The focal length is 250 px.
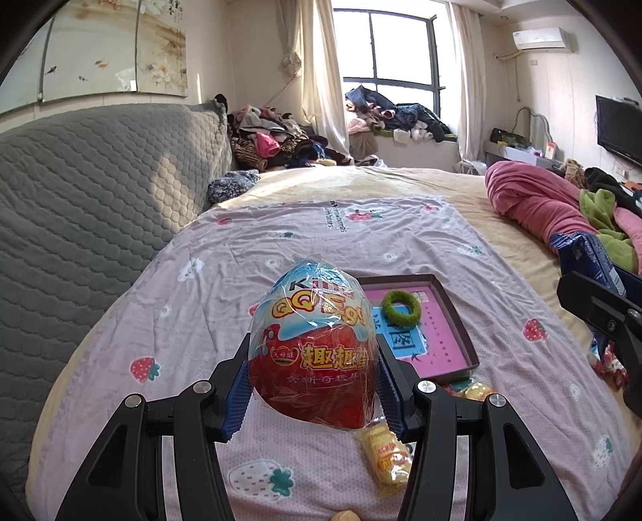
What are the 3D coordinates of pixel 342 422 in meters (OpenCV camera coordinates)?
(0.010, 0.057, 0.084)

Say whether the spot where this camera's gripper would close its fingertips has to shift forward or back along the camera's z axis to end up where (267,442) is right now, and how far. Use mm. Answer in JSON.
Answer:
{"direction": "forward", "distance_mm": 121}

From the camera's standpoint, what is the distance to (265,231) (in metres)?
0.712

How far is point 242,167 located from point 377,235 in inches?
52.34

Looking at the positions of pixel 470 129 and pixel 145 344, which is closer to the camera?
pixel 145 344

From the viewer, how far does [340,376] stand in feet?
0.260

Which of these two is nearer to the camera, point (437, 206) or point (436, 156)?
point (437, 206)

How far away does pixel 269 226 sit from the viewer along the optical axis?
28.84 inches

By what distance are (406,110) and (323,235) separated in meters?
2.652

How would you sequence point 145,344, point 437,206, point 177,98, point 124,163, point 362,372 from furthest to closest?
point 177,98, point 437,206, point 124,163, point 145,344, point 362,372

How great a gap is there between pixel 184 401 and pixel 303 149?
76.02 inches

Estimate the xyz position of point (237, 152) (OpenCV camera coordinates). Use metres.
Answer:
(-0.561, -0.863, 1.526)

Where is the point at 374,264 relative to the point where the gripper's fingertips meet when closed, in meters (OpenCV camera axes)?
(0.129, -0.057, 0.411)

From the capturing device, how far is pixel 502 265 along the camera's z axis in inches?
19.98

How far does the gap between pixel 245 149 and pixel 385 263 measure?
147.6 centimetres

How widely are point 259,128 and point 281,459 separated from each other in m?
1.958

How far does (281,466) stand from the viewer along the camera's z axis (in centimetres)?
22.5

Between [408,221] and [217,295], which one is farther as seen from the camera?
[408,221]

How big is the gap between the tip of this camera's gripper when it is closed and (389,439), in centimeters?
19.7

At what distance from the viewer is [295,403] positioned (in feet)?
0.268

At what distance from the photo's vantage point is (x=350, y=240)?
2.093ft

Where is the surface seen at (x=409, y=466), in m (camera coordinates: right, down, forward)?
(0.100, 0.206, 0.193)

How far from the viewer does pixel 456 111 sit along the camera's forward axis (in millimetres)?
2118

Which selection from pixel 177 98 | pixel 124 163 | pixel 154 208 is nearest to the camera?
pixel 124 163

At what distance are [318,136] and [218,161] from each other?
1.095m

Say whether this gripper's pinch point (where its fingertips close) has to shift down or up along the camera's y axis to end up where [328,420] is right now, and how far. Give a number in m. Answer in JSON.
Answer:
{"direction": "down", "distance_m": 0.020}

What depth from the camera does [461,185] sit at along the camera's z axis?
3.757 ft
